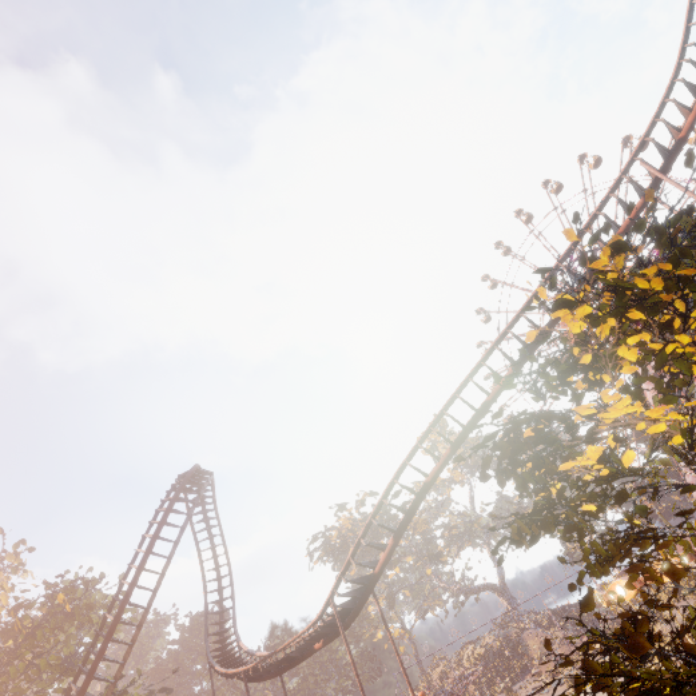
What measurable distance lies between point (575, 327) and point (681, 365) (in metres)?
1.18

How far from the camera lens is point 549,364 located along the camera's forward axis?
4524mm

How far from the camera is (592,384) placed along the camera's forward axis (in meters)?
4.08

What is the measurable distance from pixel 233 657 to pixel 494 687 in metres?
32.7

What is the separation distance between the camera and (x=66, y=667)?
2564 cm

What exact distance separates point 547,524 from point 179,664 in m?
87.9

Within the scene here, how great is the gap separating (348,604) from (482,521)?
5306 cm

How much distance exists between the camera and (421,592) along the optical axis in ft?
252

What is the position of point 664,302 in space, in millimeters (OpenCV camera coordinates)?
(3291, -469, 4239)

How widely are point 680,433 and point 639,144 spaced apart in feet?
59.9

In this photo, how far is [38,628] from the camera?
2582 centimetres

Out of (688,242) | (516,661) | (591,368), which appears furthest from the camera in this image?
(516,661)

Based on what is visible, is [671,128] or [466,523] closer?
[671,128]

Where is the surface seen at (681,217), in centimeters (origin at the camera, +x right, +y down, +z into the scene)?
(377, -147, 459)

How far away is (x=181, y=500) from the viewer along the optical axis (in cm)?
2865

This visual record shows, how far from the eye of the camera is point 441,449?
240 ft

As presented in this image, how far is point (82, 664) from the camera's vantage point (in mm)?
24502

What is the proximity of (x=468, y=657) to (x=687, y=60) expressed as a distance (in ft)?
205

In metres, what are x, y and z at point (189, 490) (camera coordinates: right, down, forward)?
(-10.58, 9.65, 29.42)

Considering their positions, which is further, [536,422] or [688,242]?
[688,242]

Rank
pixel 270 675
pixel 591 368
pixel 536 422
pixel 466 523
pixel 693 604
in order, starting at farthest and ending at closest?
pixel 466 523, pixel 693 604, pixel 270 675, pixel 536 422, pixel 591 368

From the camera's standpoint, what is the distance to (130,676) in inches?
3203

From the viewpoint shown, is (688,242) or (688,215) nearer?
(688,215)
